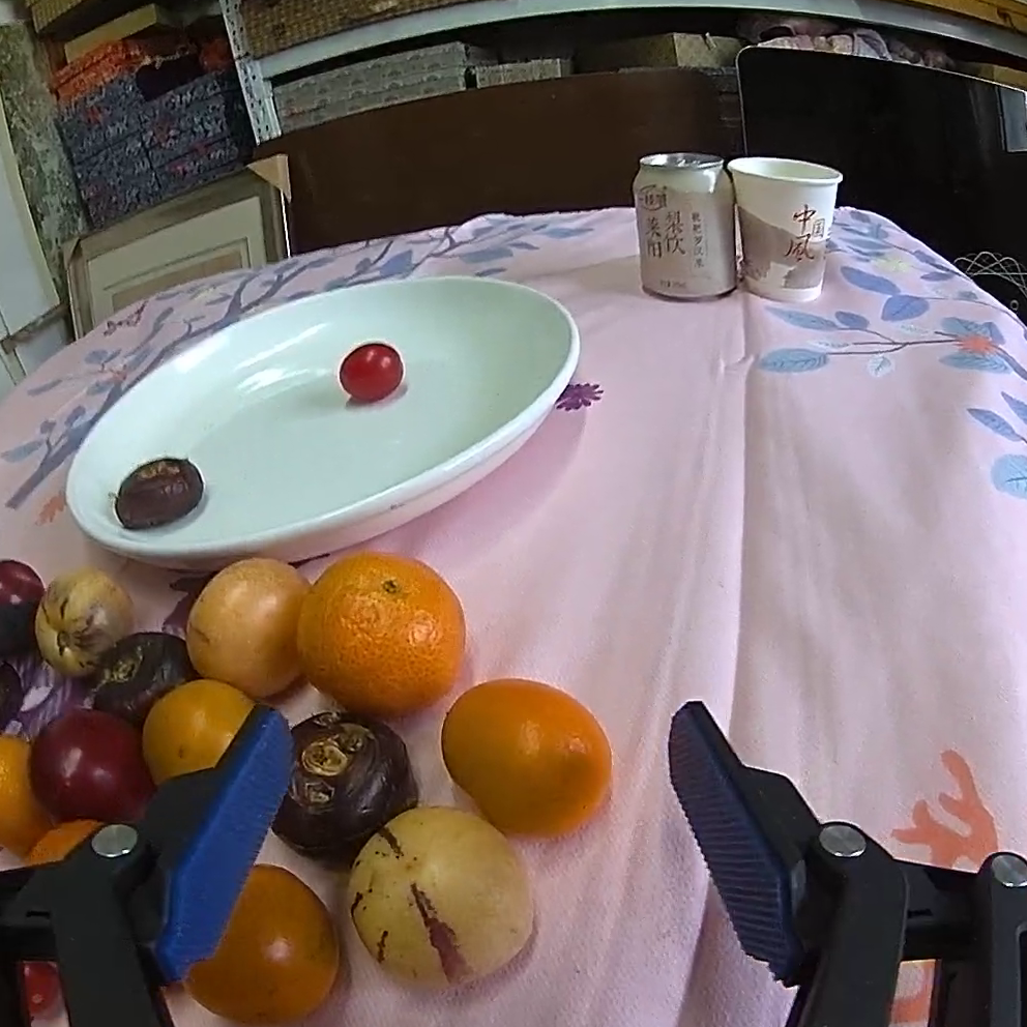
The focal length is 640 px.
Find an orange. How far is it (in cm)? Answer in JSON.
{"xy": [526, 756], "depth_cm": 13.1}
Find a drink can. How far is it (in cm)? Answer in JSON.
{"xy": [683, 228], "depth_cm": 33.8}
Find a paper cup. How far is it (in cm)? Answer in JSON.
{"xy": [785, 228], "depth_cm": 31.2}
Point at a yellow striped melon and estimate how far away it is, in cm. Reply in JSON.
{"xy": [440, 896], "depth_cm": 10.9}
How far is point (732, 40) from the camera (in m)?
0.852
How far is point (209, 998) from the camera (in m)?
0.100
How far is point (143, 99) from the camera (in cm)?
106.9
